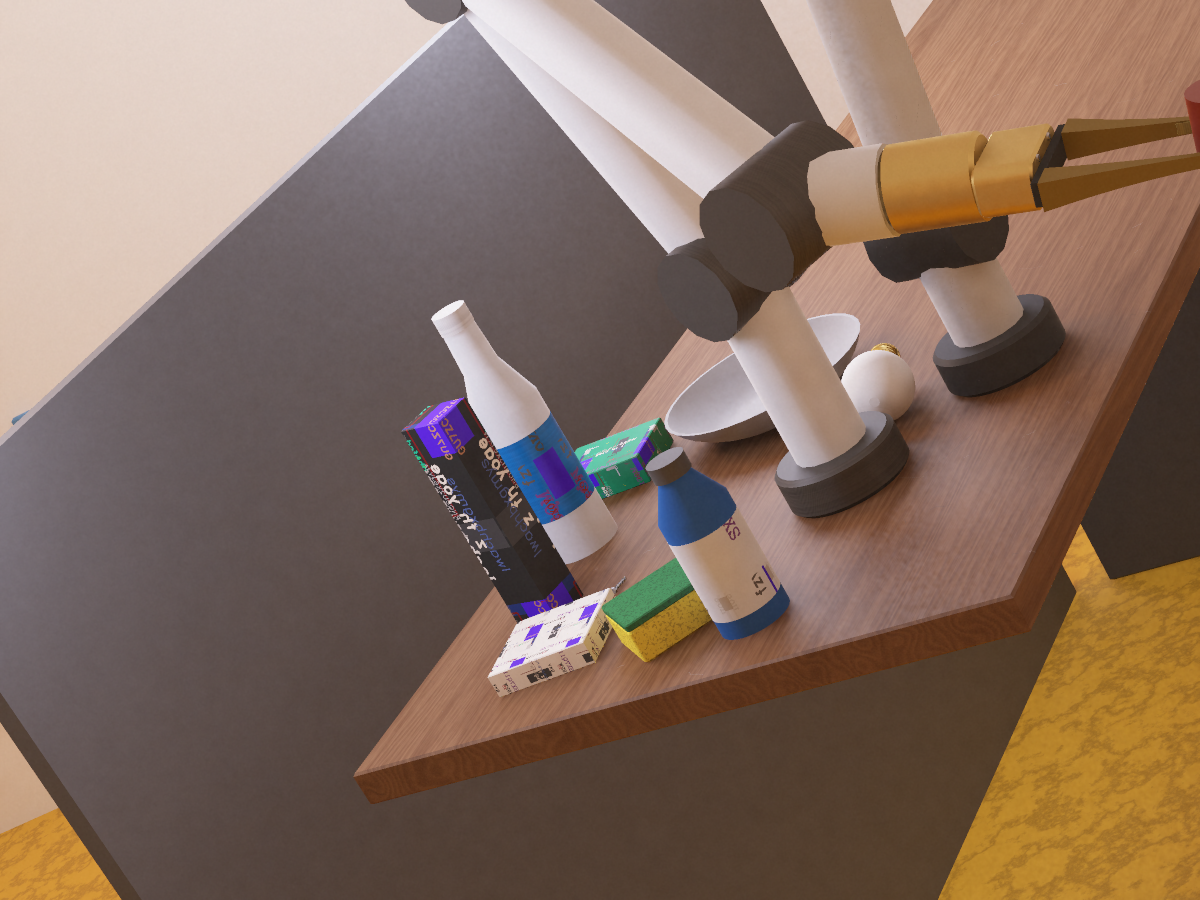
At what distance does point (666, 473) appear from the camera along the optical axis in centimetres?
200.6

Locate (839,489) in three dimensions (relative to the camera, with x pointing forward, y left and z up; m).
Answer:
(2.139, -0.179, -0.030)

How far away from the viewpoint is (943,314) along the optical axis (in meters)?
2.213

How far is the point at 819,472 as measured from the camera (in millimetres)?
2143

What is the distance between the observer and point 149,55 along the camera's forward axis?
467.7 cm

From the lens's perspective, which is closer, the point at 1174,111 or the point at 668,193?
the point at 668,193

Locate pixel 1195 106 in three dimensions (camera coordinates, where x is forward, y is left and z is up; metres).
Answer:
(1.689, -0.352, 0.203)

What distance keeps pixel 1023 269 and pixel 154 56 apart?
8.386 ft

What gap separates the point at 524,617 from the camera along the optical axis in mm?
2272

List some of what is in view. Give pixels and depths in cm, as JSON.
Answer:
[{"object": "box", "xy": [490, 509], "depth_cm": 221.8}]

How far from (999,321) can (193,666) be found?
76.6cm

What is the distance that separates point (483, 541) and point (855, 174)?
58.2cm

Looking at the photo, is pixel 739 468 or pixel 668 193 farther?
pixel 739 468

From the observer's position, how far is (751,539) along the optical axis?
6.660 feet

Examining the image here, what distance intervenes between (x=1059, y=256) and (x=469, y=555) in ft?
2.365

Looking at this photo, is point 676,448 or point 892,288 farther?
point 892,288

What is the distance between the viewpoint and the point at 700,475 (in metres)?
2.020

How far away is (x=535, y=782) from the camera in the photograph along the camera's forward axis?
9.235 ft
